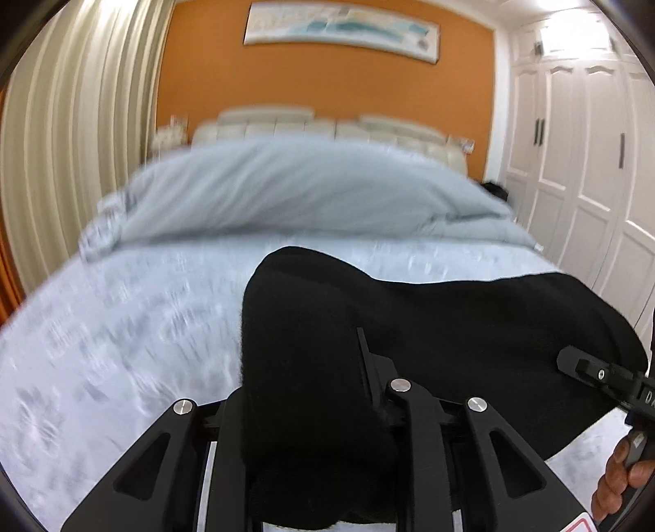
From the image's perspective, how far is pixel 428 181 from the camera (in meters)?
0.711

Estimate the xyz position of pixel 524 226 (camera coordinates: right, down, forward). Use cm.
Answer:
(150.4, -37.9, 150.8)

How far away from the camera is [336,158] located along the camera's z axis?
616mm

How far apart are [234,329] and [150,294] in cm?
20.2

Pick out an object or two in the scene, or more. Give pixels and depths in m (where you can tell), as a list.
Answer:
- grey-blue duvet (286, 192): 0.611 m
- black pants (450, 327)
- cream headboard (319, 127): 1.382 m
- pale patterned sheet (122, 327): 0.301 m

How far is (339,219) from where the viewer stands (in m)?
0.674

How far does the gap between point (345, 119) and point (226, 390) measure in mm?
1747

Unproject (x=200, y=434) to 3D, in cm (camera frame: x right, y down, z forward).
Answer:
(-4.0, 5.0, 6.1)

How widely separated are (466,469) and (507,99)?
256.9cm

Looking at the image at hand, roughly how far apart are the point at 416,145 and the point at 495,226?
829 mm

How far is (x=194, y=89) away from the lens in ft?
4.356

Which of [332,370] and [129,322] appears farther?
[129,322]

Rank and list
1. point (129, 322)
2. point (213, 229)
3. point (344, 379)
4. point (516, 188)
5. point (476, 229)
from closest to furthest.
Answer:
point (344, 379) < point (129, 322) < point (213, 229) < point (476, 229) < point (516, 188)

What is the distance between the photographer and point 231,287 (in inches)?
17.39

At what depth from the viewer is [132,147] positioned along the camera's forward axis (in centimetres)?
120.3

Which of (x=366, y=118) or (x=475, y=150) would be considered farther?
(x=475, y=150)

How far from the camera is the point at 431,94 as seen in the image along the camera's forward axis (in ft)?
4.662

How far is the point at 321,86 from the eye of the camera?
4.549 ft
